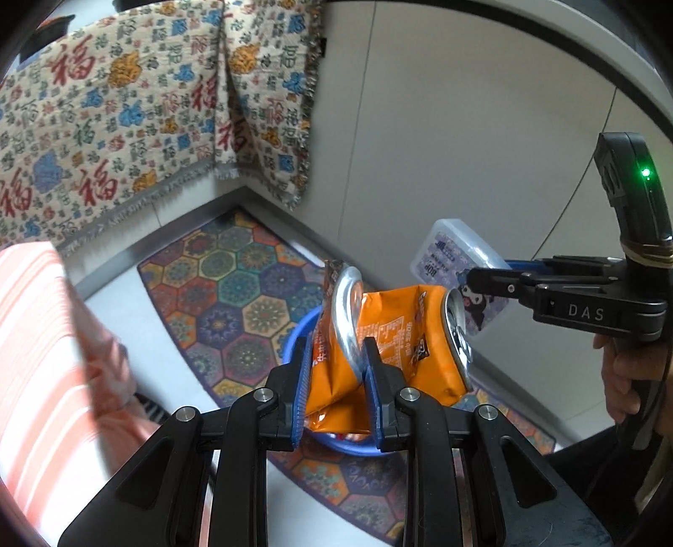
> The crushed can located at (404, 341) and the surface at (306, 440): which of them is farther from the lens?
The surface at (306, 440)
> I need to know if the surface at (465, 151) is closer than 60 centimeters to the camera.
Yep
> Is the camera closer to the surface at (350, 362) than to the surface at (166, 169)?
Yep
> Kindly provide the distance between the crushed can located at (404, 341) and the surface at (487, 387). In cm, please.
Approximately 66.3 centimeters
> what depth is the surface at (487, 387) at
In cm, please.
Approximately 57.5 centimeters
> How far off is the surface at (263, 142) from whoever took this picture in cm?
Approximately 59.4 centimeters
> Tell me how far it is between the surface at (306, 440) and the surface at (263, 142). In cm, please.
Approximately 73.7 centimeters
